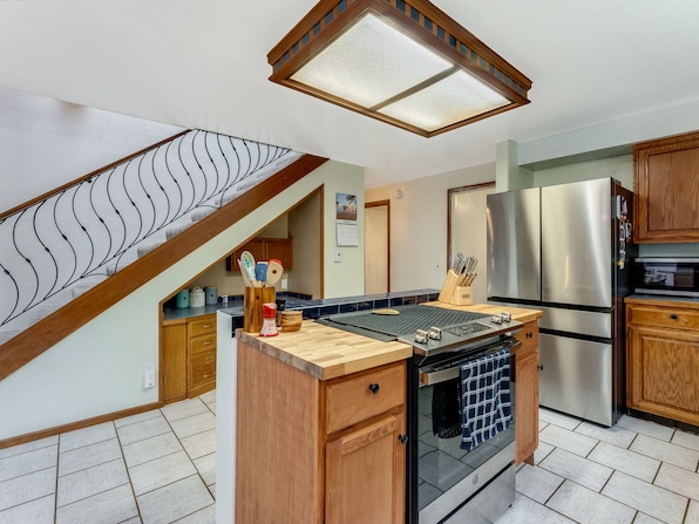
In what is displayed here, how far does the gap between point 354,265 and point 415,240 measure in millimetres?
1141

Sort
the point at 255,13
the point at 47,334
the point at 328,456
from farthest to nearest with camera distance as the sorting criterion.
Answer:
the point at 47,334
the point at 255,13
the point at 328,456

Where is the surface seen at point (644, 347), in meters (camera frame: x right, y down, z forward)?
(2.24, 0.65, 2.59)

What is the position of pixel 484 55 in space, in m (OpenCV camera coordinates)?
(0.70, -1.06, 1.79)

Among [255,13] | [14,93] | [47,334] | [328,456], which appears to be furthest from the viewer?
[14,93]

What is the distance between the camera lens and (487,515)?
161cm

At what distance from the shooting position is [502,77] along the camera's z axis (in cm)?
194

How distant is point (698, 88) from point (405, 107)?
2.01m

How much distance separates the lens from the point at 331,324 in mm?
1652

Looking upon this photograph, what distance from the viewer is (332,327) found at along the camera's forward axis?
1.59 m

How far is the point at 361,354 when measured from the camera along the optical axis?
1152 mm

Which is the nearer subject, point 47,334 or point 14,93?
point 47,334

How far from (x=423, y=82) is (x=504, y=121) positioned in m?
1.35

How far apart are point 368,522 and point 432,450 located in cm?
34

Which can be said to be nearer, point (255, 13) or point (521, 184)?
point (255, 13)

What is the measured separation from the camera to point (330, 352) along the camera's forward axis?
1.17 m

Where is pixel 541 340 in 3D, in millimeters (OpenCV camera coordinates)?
(1595, 654, 2847)

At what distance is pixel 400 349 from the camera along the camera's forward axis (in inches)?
48.6

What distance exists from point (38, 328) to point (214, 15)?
2417 mm

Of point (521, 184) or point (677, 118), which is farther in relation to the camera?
point (521, 184)

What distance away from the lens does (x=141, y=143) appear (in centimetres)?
373

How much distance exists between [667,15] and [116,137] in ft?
14.2

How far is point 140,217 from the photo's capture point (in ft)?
11.4
